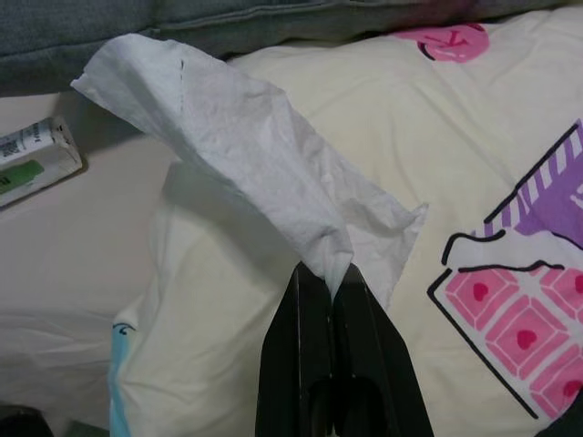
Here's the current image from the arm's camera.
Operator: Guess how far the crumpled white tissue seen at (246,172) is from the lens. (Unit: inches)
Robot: about 3.7 inches
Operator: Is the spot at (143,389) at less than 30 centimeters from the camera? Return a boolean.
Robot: true
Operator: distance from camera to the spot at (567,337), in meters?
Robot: about 0.172 meters
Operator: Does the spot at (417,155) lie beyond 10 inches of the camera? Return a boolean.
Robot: false
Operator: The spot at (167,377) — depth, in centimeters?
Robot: about 17.6 centimeters
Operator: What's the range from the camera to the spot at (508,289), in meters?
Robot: about 0.177 meters
